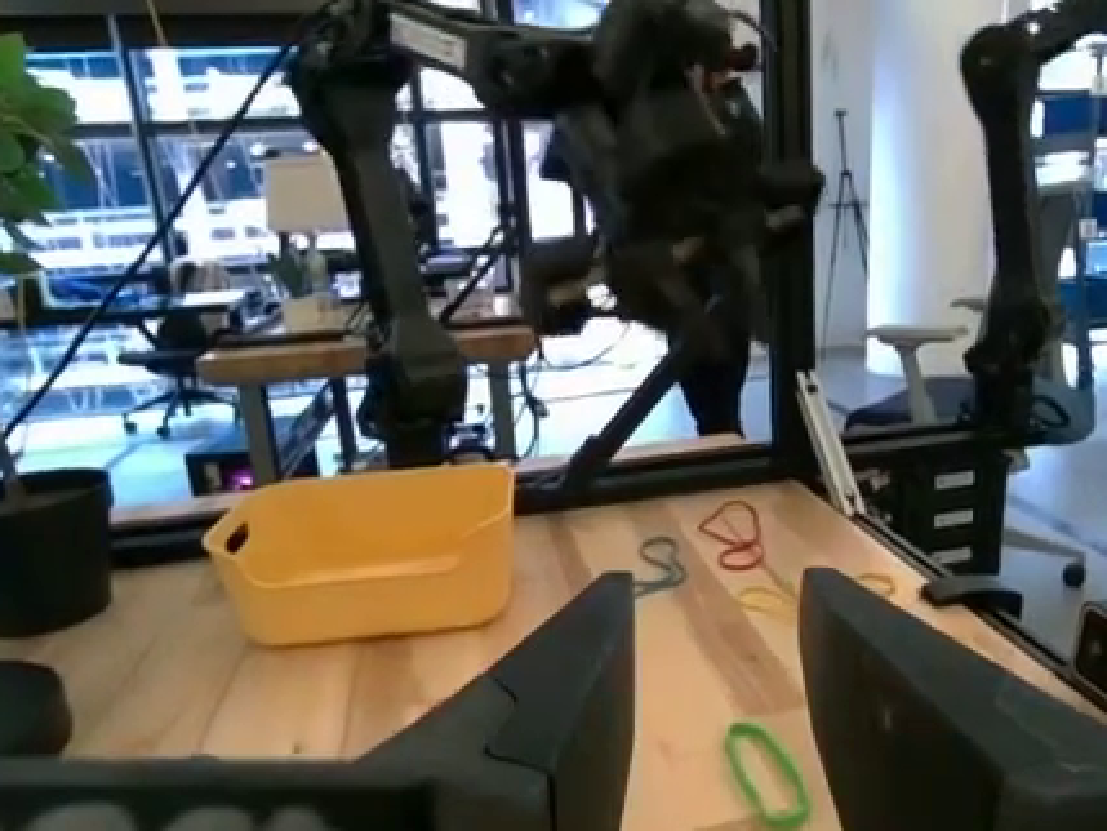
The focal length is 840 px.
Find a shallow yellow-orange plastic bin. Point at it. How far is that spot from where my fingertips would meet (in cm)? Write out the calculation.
Where the fingertips would meet: pixel (726, 609), depth ~ 11.0 cm
Shallow yellow-orange plastic bin: pixel (365, 556), depth ~ 68.0 cm
Forward = object depth - fingertip depth = 68.0 - 11.0 = 57.0 cm
Right of the fingertips ~ -24.1 cm
Down from the fingertips ~ 5.6 cm
Distance = sqrt(forward**2 + right**2 + down**2) = sqrt(57.0**2 + (-24.1)**2 + 5.6**2) = 62.1 cm
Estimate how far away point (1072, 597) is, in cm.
243.7
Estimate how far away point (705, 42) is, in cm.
45.3
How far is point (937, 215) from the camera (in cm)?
368.7
